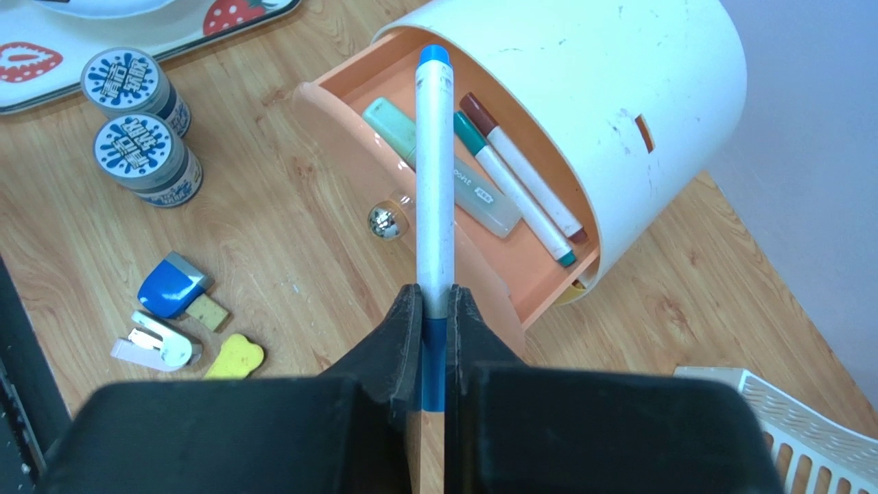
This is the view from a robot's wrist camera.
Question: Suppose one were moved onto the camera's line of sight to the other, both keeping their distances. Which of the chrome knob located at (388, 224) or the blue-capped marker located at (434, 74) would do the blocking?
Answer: the blue-capped marker

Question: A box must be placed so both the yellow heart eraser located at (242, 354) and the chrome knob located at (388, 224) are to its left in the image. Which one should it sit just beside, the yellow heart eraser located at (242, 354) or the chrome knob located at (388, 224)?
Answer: the chrome knob

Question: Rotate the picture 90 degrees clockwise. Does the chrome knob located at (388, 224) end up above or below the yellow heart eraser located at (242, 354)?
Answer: below

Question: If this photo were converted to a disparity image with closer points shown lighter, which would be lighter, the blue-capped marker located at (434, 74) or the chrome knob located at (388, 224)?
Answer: the blue-capped marker

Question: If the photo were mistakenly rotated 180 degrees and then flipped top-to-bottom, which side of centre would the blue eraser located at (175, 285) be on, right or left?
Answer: right

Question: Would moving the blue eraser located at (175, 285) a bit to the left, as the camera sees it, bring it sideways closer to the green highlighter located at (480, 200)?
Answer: no

